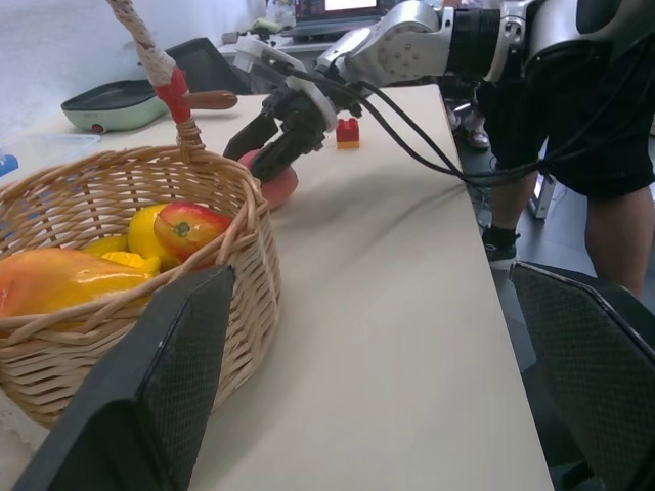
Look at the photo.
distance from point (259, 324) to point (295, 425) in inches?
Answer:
2.4 inches
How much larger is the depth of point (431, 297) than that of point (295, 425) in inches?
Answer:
3.0 inches
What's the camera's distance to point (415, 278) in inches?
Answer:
12.6 inches
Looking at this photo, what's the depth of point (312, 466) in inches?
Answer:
8.1 inches
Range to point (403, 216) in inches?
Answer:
15.6 inches
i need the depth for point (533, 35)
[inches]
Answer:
12.9 inches
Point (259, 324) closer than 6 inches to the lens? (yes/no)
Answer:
no
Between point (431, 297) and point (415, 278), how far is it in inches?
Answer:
0.9 inches
